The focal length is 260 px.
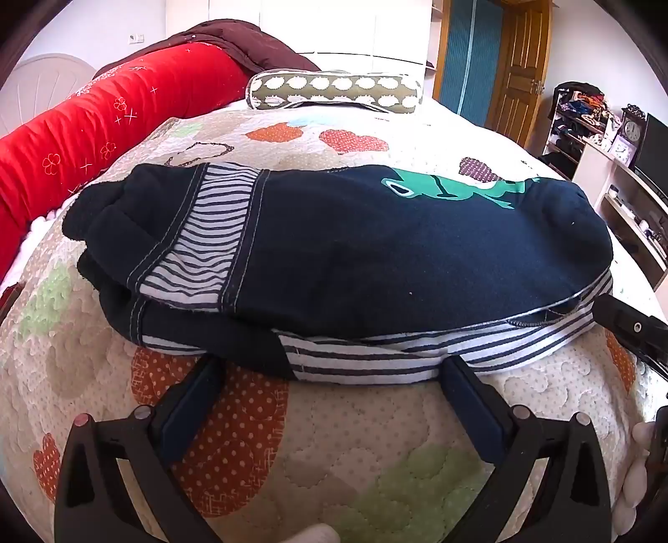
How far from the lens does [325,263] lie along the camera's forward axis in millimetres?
113

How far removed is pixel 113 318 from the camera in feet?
0.300

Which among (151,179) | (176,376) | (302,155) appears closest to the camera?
(176,376)

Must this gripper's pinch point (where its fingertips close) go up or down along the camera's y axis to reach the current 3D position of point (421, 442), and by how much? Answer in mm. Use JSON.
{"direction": "down", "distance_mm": 25}

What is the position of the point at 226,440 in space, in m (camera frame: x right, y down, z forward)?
(-0.039, 0.059, 0.075)

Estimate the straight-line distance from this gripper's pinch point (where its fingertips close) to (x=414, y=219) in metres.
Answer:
0.093

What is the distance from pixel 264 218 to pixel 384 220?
6.7 cm

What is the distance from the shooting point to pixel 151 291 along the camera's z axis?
0.282 ft

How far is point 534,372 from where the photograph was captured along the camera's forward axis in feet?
0.312

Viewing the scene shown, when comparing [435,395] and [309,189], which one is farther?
[309,189]

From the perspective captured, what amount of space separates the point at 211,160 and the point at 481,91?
3346mm

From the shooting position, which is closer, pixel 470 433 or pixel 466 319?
pixel 470 433

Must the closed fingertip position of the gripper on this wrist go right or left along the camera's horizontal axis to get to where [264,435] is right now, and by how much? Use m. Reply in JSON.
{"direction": "left", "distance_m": 0.024}

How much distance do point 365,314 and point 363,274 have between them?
0.067ft

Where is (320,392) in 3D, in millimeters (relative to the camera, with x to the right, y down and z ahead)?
(-4, 42, 92)

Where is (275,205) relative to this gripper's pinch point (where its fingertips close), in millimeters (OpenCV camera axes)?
(-31, -77, 6)

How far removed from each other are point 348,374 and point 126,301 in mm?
107

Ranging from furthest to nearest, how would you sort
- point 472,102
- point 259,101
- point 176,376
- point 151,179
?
1. point 472,102
2. point 259,101
3. point 151,179
4. point 176,376

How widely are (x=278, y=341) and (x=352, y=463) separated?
5.3 centimetres

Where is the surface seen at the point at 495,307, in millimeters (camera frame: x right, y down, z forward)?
(82, 13, 110)

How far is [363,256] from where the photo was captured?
0.121 meters

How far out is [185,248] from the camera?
0.110 metres

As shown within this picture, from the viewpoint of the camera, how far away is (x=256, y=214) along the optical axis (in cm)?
13.1

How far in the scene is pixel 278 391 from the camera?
0.298 feet

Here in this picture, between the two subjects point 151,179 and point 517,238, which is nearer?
point 151,179

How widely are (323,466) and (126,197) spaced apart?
0.514 ft

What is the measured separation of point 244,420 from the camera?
0.268ft
